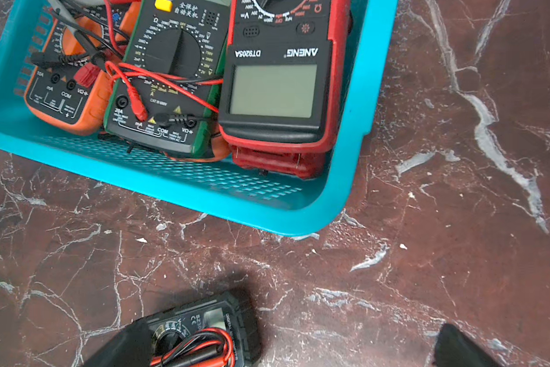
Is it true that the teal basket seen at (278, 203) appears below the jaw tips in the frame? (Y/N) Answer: N.
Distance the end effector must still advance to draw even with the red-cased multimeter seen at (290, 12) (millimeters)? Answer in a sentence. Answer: Along the gripper's pointing direction, the red-cased multimeter seen at (290, 12) lies ahead of the fingertips by 161 millimeters.
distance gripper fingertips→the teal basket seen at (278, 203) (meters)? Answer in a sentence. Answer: The gap from the gripper tips to the teal basket seen at (278, 203) is around 0.097 meters.
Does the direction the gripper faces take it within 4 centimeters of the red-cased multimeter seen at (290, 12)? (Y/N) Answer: N.
